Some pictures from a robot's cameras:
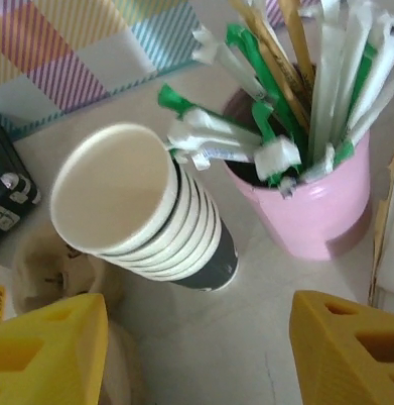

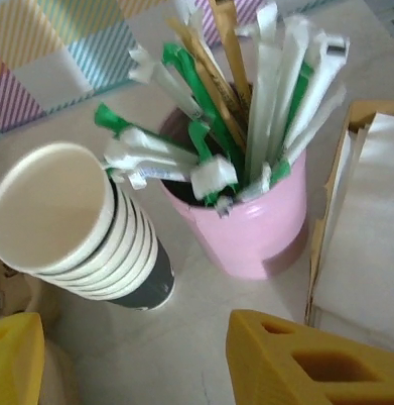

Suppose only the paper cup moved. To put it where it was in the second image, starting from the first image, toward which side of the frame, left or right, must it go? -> left
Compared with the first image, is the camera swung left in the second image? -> no
